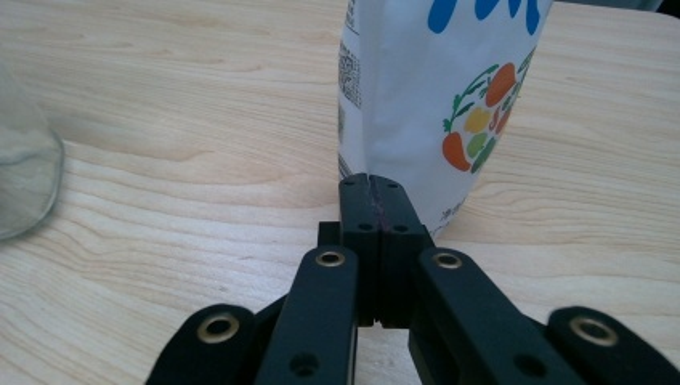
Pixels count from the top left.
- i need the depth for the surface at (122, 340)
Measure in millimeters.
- It's roughly 123 millimeters from the lens.
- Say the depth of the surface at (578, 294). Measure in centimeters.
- 13.7 centimeters, roughly.
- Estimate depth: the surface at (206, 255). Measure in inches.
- Depth: 5.8 inches.
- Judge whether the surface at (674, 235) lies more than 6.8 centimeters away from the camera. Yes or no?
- yes
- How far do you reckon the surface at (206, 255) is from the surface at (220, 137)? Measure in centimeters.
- Estimated: 8.2 centimeters.
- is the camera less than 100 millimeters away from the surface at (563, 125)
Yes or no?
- no
